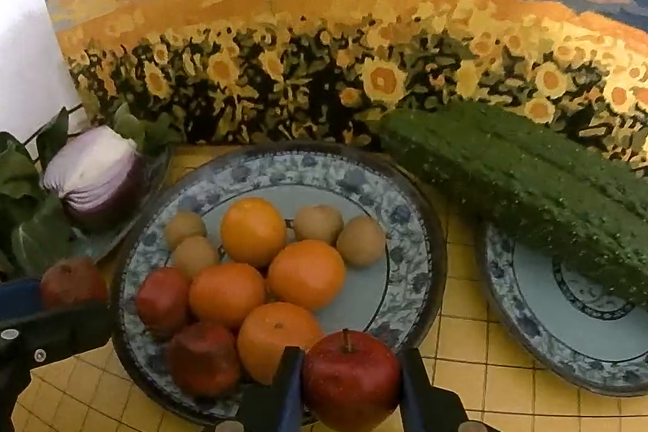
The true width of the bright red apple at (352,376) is 3.0 centimeters.
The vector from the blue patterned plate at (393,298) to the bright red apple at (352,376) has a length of 7.7 centimeters.
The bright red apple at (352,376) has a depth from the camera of 10.0 centimeters.
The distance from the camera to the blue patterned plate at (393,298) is 17.3 centimeters.
